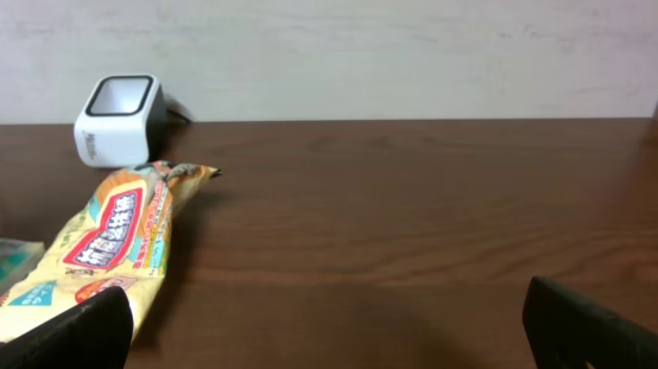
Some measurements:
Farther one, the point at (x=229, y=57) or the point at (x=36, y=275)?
The point at (x=229, y=57).

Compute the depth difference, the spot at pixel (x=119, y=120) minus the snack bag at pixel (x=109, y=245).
14.5 cm.

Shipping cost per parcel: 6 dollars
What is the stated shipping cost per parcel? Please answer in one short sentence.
The stated shipping cost is 6 dollars per parcel.

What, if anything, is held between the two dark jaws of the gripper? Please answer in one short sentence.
Nothing is held between the jaws of the gripper.

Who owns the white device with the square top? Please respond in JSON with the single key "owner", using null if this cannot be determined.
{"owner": null}

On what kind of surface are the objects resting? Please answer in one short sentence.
The objects are resting on a dark brown surface with a wood-like grain.

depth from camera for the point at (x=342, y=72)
57.0 cm.

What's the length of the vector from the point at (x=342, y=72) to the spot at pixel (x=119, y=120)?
30.9 cm.

